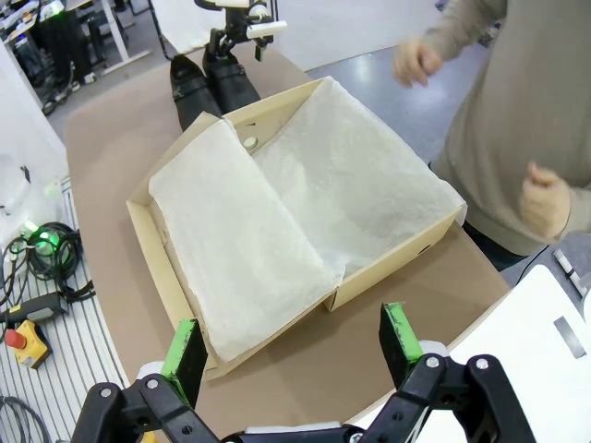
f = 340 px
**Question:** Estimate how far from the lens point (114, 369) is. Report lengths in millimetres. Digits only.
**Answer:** 556

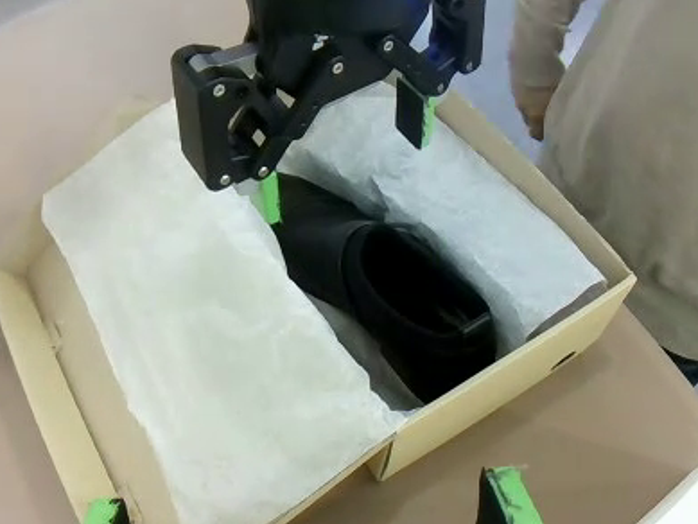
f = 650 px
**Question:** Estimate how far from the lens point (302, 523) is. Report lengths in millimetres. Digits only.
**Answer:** 444

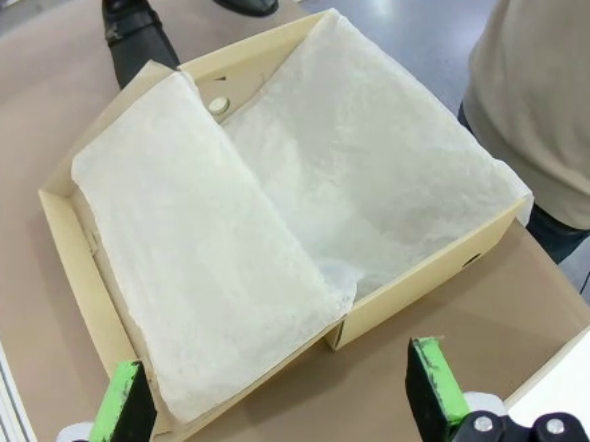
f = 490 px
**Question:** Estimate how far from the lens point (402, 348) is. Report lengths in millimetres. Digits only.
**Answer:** 458

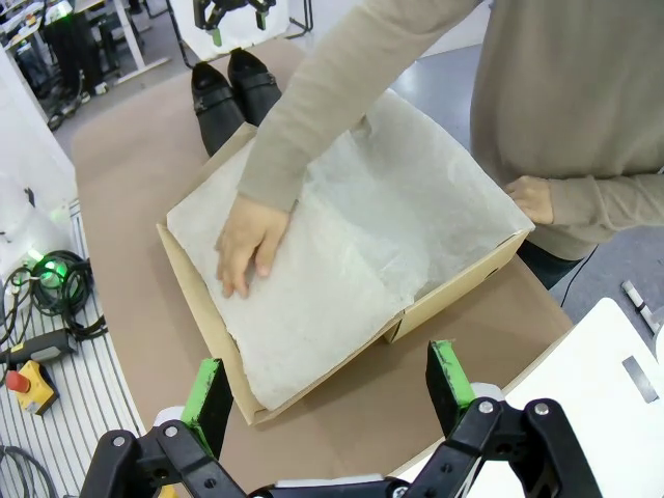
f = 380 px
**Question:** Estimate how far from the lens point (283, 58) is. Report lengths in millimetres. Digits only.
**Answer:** 894

